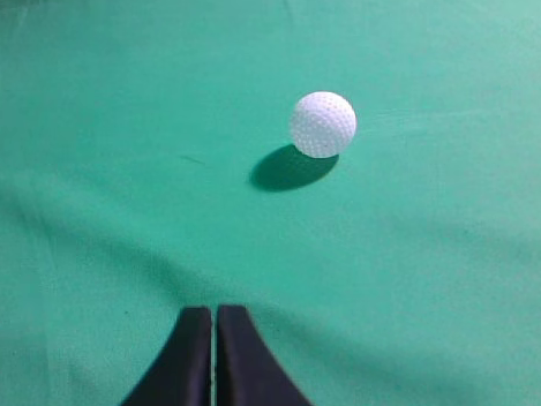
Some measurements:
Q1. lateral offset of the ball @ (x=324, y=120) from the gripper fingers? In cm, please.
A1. 6.3cm to the right

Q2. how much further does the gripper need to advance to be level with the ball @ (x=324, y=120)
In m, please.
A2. Approximately 0.212m

